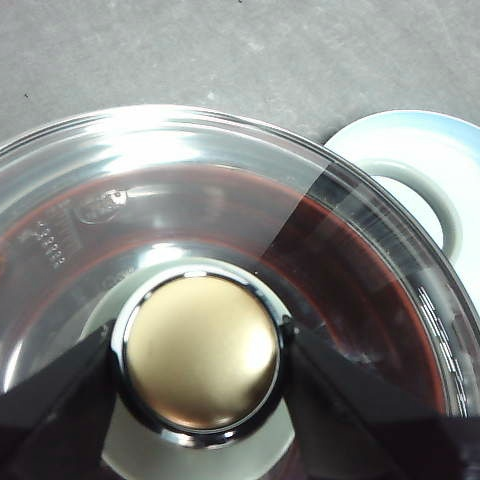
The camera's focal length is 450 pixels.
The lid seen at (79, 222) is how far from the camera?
~195mm

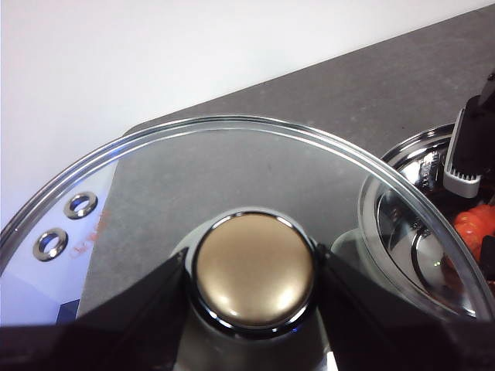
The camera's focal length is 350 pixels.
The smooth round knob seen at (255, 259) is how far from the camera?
~106mm

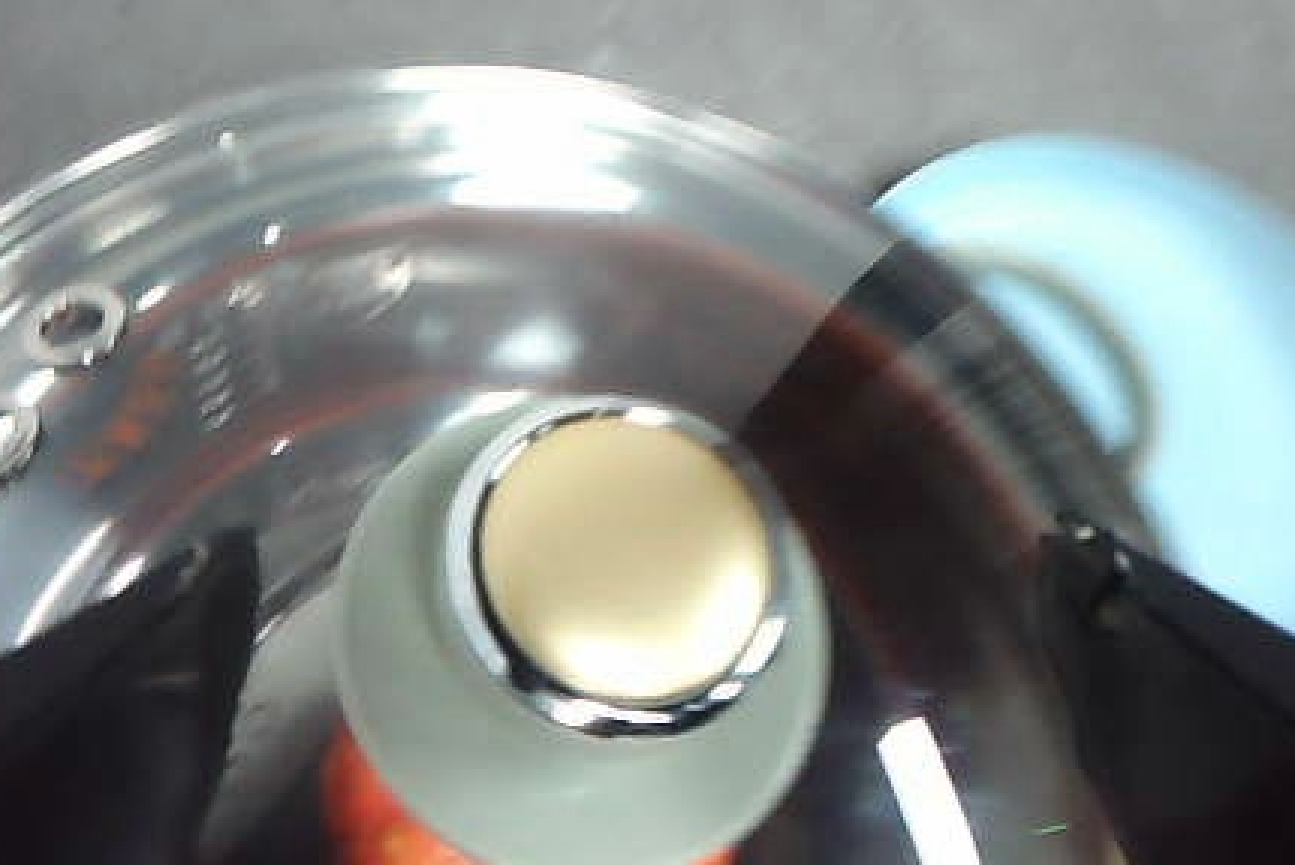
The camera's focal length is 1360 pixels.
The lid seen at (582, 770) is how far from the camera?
~187mm

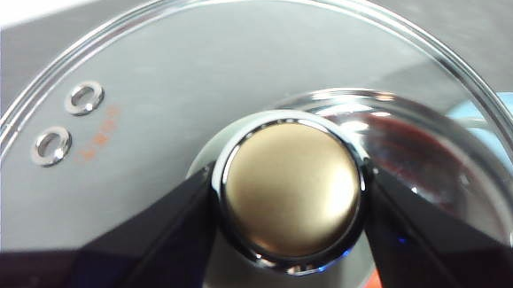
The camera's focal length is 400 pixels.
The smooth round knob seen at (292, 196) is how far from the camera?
~105mm

